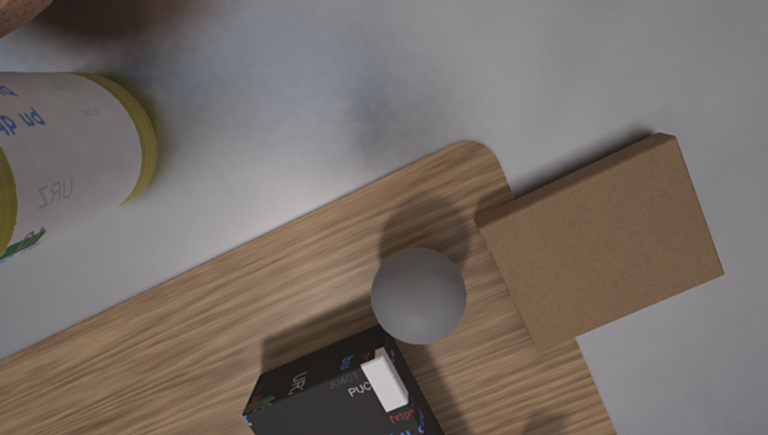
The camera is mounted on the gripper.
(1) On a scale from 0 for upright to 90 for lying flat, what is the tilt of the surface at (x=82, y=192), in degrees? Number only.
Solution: 0
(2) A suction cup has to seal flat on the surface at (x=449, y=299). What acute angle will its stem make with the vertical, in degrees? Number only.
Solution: 39
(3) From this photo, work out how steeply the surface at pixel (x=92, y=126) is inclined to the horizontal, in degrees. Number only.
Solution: 90
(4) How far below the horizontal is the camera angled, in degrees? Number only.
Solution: 74
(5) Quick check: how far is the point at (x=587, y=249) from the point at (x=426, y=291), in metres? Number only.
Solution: 0.08
